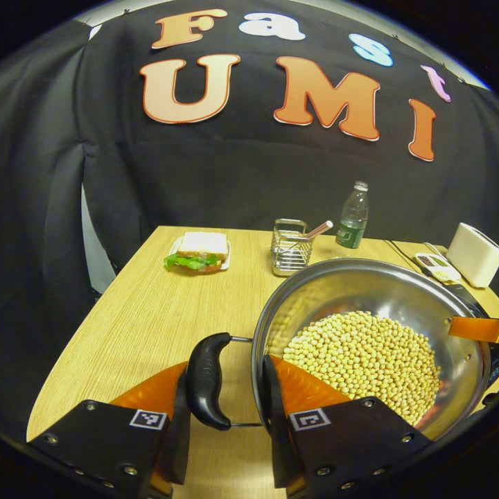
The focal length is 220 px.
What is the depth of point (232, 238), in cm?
62.2
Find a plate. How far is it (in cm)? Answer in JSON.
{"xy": [227, 264], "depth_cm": 48.1}
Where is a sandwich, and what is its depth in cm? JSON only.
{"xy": [202, 250], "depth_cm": 45.1}
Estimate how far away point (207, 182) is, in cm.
70.4
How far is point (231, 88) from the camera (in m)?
0.491
